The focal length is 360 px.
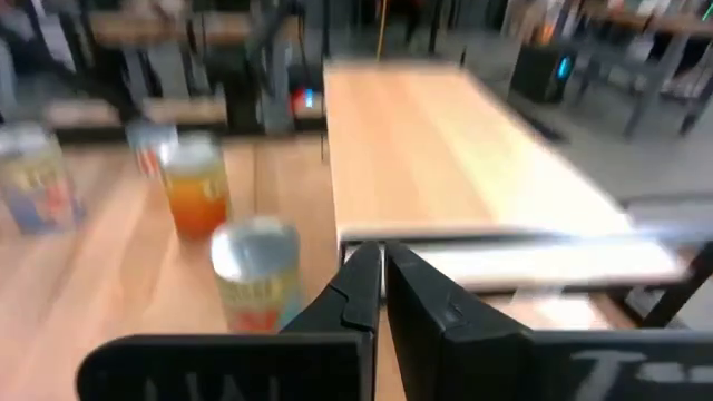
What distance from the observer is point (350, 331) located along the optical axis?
0.193 ft

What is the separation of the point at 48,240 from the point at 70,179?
7.1cm

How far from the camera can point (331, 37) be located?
4.518 m

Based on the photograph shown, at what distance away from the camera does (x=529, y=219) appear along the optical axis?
9.23 inches

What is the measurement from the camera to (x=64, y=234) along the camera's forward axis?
0.409 m

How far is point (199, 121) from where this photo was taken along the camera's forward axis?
0.640 metres

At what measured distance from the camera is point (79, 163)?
537 millimetres

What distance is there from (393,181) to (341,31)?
15.504ft

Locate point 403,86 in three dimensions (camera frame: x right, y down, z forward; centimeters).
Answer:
(6.2, -14.2, 45.0)

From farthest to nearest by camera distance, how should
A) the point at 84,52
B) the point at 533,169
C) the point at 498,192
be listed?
1. the point at 84,52
2. the point at 533,169
3. the point at 498,192

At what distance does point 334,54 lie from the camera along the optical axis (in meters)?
4.166

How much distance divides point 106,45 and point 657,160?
3.364 metres

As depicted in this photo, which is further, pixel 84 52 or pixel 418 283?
pixel 84 52

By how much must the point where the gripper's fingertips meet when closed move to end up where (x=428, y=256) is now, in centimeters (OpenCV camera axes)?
(3.1, 1.2, 9.0)

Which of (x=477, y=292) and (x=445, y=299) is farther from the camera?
(x=477, y=292)

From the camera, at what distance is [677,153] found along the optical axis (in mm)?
2679

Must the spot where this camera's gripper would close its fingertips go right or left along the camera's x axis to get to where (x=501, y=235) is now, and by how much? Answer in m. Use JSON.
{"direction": "right", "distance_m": 0.080}

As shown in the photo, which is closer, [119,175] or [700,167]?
[119,175]

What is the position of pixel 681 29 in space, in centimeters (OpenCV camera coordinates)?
(223.3, -116.6, 245.1)

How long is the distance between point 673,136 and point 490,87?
1.558 meters

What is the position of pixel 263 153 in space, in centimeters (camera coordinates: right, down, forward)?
(-14.7, -7.8, 59.1)

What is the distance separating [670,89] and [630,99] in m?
0.292

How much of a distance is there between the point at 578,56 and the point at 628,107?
66.5 centimetres

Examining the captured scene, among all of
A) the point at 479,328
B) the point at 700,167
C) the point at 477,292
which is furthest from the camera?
the point at 700,167

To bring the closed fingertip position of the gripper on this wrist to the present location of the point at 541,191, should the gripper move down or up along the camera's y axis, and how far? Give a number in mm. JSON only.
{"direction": "up", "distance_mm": 26}

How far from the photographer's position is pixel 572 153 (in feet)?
8.572

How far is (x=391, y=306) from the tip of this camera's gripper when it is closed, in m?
0.018
